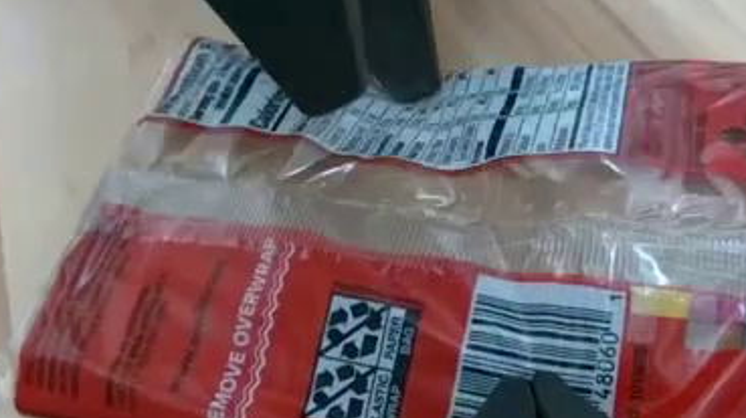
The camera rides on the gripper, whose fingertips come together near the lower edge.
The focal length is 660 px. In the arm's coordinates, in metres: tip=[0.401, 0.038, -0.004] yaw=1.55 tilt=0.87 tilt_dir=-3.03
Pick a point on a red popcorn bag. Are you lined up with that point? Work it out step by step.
Red popcorn bag: pixel (627, 225)
Spot straight below the gripper: (520, 408)
Offset right in the image ≈ 0.021 m
Offset up in the image ≈ 0.032 m
Image right, in the arm's axes = (cos(yaw), sin(yaw)) = (cos(1.55), sin(1.55)) = (0.021, 1.000)
Image up, in the arm's axes = (-sin(yaw), cos(yaw)) = (-1.000, 0.021)
Move = offset right × image right + offset up × image up = 0.021 × (0.021, 1.000) + 0.032 × (-1.000, 0.021) = (-0.032, 0.022) m
Target = tip + move = (0.401, 0.038) + (-0.032, 0.022) = (0.369, 0.060) m
Length of the move = √((-0.032)² + 0.022²) = 0.039 m
Lined up (within 0.02 m)? 0.039 ≥ 0.02, so no
